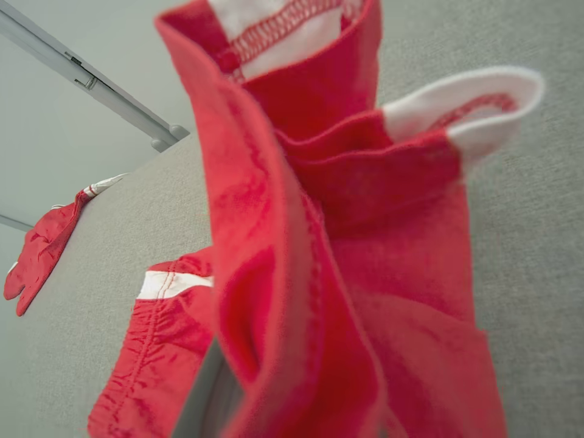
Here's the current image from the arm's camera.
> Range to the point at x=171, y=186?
312 mm
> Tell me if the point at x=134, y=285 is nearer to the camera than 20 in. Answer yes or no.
yes
